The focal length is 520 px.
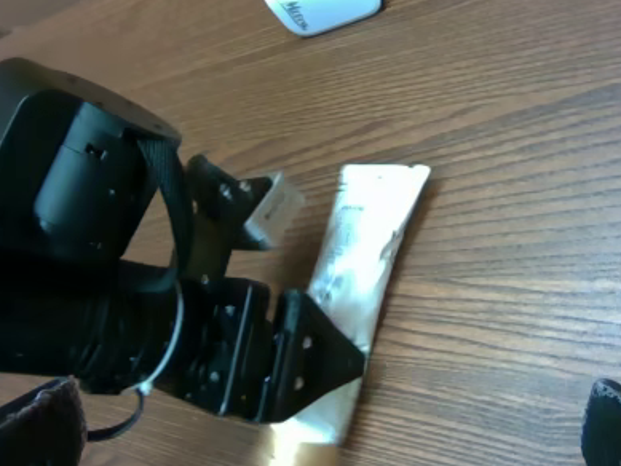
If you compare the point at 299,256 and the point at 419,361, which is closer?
the point at 419,361

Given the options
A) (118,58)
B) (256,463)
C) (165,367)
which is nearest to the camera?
(165,367)

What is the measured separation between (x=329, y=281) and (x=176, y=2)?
0.400m

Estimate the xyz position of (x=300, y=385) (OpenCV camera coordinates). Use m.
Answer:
(-0.005, 0.079, 0.270)

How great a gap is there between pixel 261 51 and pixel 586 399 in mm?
385

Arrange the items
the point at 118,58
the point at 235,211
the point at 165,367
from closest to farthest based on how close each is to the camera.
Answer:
1. the point at 165,367
2. the point at 235,211
3. the point at 118,58

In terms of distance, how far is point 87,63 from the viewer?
65.8 centimetres

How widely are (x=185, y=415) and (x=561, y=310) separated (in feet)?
1.001

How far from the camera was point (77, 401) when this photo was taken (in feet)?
0.323

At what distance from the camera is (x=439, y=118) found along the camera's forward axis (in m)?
0.362

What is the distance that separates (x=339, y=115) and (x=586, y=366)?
25.0 cm

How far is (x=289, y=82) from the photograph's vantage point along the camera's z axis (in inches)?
17.78

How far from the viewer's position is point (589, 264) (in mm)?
289

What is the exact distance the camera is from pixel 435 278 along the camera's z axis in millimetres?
339

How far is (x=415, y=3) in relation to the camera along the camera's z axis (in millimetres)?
395

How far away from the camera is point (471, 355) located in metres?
0.316

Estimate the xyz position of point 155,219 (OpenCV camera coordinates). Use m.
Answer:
(-0.151, -0.014, 0.513)

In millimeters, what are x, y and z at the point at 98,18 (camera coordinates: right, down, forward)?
(-273, -277, 668)

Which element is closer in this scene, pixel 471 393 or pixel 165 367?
pixel 165 367

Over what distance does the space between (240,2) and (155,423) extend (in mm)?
405

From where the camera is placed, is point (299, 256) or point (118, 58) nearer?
point (299, 256)

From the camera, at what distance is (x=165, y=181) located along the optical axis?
20.5cm

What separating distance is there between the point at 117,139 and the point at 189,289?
0.306ft
